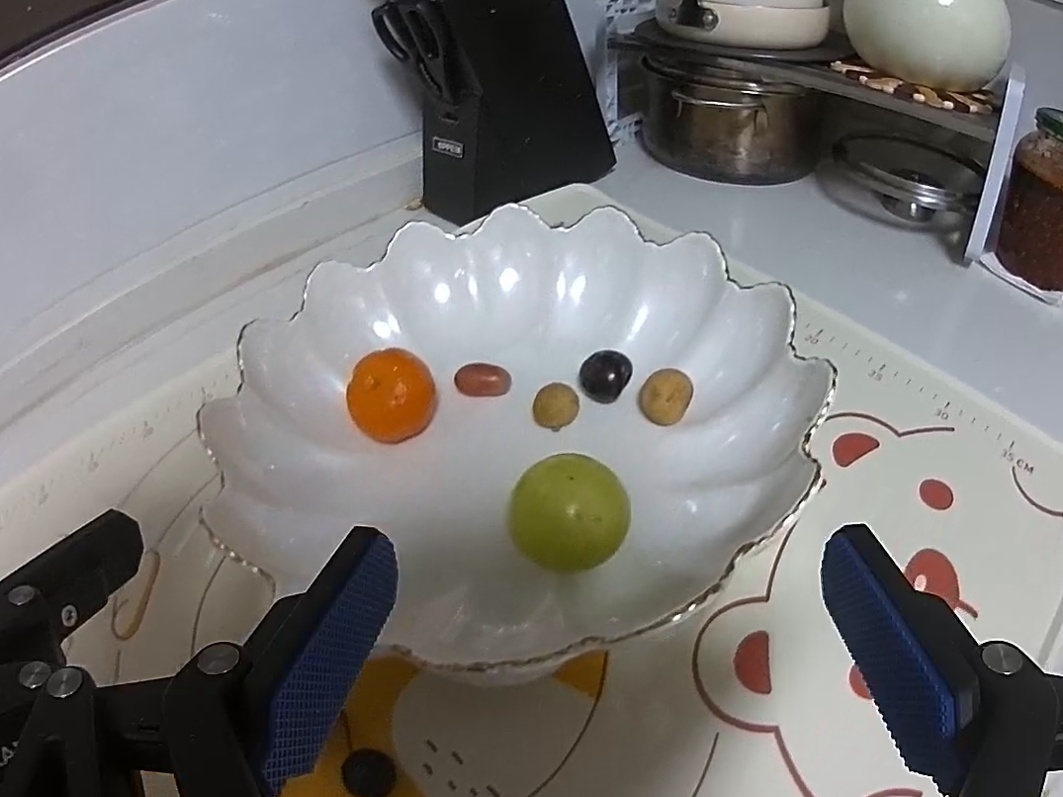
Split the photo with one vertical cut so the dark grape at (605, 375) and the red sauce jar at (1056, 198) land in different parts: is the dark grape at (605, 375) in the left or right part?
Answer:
Left
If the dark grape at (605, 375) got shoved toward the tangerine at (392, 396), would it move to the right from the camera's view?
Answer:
No
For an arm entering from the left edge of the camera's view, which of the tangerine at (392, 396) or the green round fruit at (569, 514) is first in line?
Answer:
The tangerine
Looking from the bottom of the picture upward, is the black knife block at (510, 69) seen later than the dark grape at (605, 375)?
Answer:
Yes
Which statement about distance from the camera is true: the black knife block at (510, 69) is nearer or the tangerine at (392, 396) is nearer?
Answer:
The tangerine is nearer
